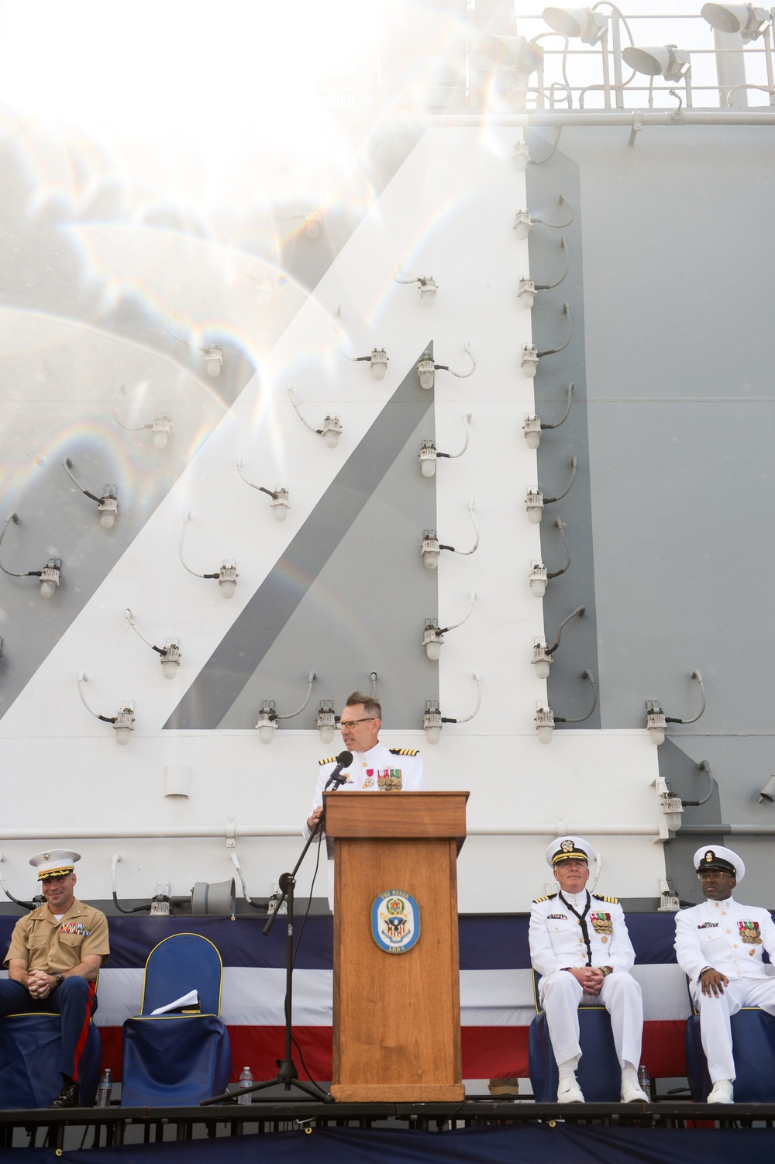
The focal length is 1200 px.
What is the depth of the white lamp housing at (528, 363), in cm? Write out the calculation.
Opposite edges: (531, 343), (528, 378)
True span across the view ≈ 17.6 cm
Apparent span = √((531 - 528)² + (378 - 343)²) = 35 px
Depth = focal length · true span / apparent span = 1200 · 17.6 / 35 = 603.4 cm
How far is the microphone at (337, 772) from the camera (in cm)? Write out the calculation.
Opposite edges: (348, 750), (333, 789)
True span across the view ≈ 11.8 cm
Apparent span = √((348 - 333)² + (789 - 750)²) = 42 px
Depth = focal length · true span / apparent span = 1200 · 11.8 / 42 = 337.1 cm
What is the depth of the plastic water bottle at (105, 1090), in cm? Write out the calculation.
Opposite edges: (107, 1068), (102, 1107)
True span across the view ≈ 14.7 cm
Apparent span = √((107 - 102)² + (1107 - 1068)²) = 39 px
Depth = focal length · true span / apparent span = 1200 · 14.7 / 39 = 452.3 cm
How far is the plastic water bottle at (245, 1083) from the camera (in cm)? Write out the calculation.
Opposite edges: (246, 1065), (244, 1105)
True span across the view ≈ 14.8 cm
Apparent span = √((246 - 244)² + (1105 - 1065)²) = 40 px
Depth = focal length · true span / apparent span = 1200 · 14.8 / 40 = 444.0 cm
